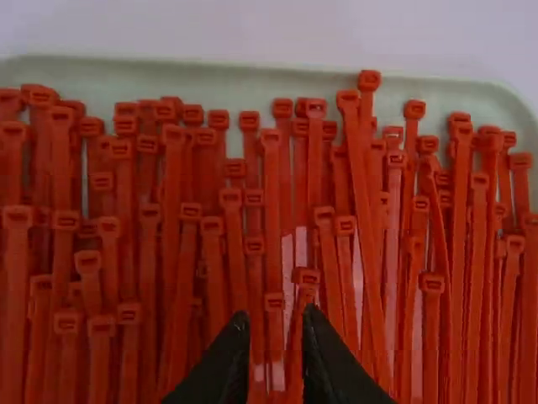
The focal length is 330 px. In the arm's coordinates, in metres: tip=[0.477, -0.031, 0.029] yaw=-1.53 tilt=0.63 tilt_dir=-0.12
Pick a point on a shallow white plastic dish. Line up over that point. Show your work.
Shallow white plastic dish: pixel (97, 82)
Where the gripper would land: (265, 304)
Gap right in the image ≈ -0.074 m
Gap up in the image ≈ 0.095 m
Image right, in the arm's axes = (cos(yaw), sin(yaw)) = (cos(-1.53), sin(-1.53)) = (0.041, -0.999)
Image up, in the arm's axes = (-sin(yaw), cos(yaw)) = (0.999, 0.041)
Move = gap right × image right + gap up × image up = -0.074 × (0.041, -0.999) + 0.095 × (0.999, 0.041) = (0.092, 0.078) m
Goal = tip + move = (0.477, -0.031) + (0.092, 0.078) = (0.569, 0.047) m
Distance to move = √(0.092² + 0.078²) = 0.121 m
Lined up before the move (within 0.02 m)? 0.121 ≥ 0.02, so no
